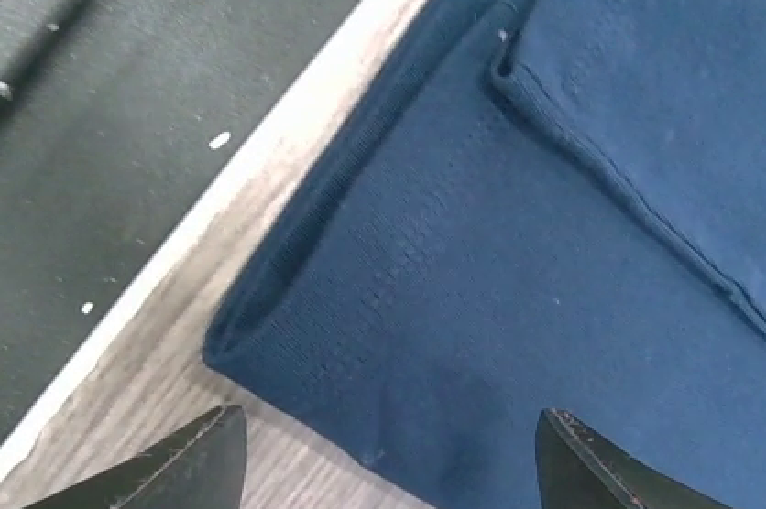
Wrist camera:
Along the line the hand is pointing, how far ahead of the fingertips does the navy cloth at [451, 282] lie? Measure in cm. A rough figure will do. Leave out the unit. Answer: 4
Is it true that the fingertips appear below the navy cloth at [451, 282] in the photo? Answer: yes
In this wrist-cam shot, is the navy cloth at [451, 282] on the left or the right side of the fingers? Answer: right
